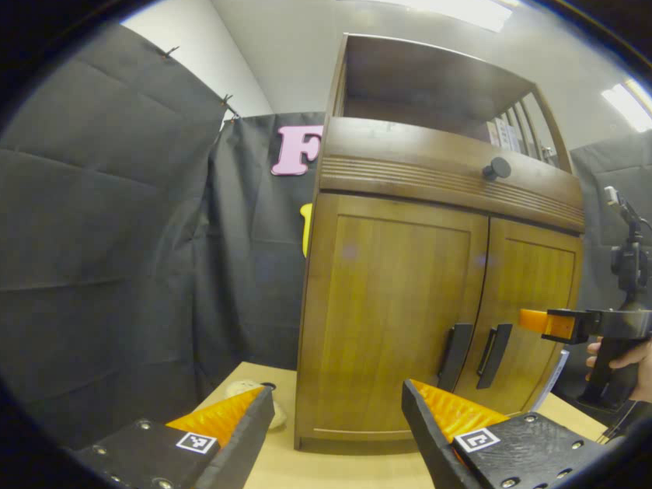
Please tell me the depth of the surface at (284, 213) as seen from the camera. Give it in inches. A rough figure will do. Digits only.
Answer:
37
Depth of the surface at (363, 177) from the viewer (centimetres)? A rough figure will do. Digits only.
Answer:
27
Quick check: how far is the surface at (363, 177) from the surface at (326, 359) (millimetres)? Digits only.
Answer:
245
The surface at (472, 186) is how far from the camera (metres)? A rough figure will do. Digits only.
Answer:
0.27
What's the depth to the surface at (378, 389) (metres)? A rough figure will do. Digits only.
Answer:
0.26
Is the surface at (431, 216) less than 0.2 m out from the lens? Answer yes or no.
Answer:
no
